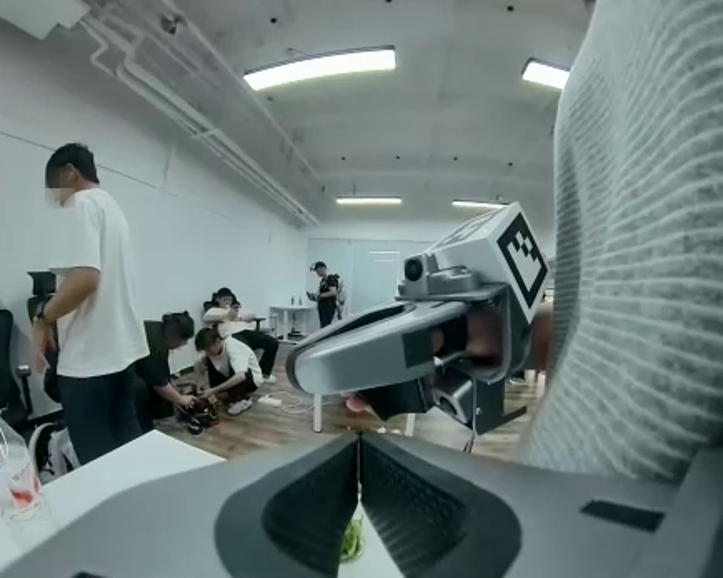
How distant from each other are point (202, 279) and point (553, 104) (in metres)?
5.315

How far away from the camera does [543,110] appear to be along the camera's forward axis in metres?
2.708

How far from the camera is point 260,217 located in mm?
4206

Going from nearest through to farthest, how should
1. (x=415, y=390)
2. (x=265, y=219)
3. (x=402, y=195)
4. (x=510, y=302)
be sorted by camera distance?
(x=510, y=302), (x=415, y=390), (x=265, y=219), (x=402, y=195)

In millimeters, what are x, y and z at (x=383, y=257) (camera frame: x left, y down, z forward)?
(-467, -661, 5191)

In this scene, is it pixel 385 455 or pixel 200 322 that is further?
pixel 200 322

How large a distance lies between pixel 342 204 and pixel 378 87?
282.5 centimetres

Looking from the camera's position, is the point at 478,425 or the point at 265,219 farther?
the point at 265,219

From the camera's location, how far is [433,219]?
5114 mm

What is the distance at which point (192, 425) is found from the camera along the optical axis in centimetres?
167.2

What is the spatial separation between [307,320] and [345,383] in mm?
5153

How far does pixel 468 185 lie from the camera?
4982 mm

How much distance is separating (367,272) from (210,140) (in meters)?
3.607

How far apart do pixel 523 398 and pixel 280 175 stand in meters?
4.977

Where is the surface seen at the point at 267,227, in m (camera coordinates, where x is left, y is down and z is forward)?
(1.720, -1.148, 4.400)

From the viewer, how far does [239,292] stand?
3.693 meters

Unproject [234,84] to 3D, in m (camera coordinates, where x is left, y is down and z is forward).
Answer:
(1.448, -2.405, 2.289)

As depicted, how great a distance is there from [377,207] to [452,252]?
547.8cm

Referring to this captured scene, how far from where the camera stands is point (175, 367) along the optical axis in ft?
8.630

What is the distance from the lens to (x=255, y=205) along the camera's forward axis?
4.025 metres

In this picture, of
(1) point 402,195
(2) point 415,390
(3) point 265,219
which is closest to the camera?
(2) point 415,390

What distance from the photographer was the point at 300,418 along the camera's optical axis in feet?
6.556

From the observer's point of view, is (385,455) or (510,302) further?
(510,302)
